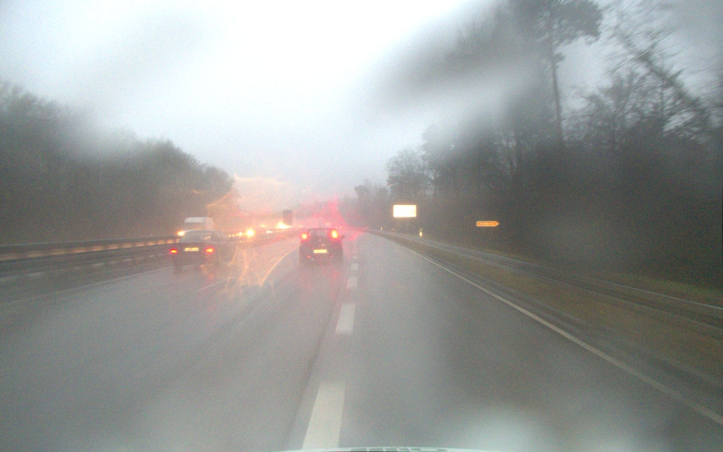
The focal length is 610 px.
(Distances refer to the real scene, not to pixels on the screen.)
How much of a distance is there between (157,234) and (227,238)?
222 cm

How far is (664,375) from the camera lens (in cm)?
699

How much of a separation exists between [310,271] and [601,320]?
13.9 metres

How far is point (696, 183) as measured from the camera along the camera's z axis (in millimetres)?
17814

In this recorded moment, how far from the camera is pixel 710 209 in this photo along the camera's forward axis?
1831 cm

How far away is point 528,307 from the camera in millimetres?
11700

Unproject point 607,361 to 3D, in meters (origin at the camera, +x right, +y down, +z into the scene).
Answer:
(2.87, 1.58, 7.24)

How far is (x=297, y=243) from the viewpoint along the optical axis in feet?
73.2

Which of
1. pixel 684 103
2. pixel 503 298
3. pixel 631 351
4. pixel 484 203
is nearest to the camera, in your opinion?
pixel 631 351

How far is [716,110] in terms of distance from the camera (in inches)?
603

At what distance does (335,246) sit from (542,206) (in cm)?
1406

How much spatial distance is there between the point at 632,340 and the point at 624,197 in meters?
22.3

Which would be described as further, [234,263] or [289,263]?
[289,263]

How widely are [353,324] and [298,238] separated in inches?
519

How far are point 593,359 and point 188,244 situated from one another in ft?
50.2

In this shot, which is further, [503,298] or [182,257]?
[182,257]

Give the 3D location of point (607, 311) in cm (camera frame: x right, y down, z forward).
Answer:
(428, 151, 1084)

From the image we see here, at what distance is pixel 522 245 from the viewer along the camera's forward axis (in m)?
35.9

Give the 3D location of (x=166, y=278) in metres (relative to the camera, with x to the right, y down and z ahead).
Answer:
(-6.51, 1.73, 19.70)

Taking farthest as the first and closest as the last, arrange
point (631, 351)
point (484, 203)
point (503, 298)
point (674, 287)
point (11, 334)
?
point (484, 203)
point (674, 287)
point (503, 298)
point (11, 334)
point (631, 351)

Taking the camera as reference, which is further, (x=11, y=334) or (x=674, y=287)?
(x=674, y=287)

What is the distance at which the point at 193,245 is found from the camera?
19.9 meters

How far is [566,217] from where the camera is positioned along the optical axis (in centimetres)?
2941
